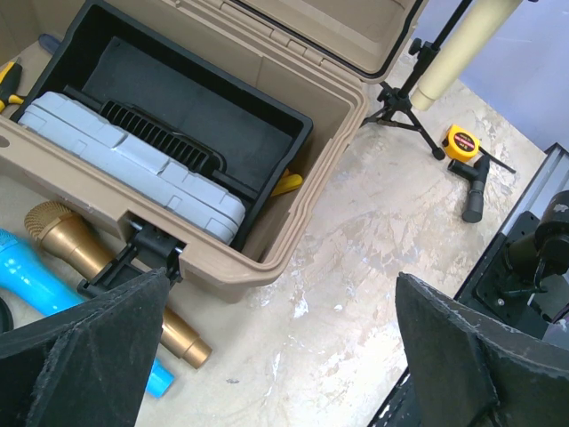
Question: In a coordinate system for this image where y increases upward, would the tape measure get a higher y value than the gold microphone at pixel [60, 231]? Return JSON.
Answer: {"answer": "yes"}

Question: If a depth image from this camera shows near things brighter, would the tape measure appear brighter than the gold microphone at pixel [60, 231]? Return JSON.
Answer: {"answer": "no"}

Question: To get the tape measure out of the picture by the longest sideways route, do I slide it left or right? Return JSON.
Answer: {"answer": "left"}

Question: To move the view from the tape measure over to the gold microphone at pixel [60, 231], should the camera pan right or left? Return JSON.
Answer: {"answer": "left"}

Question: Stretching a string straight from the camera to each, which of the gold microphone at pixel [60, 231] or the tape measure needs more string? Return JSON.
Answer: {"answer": "the tape measure"}

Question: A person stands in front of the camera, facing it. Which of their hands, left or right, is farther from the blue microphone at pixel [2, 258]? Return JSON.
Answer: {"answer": "left"}

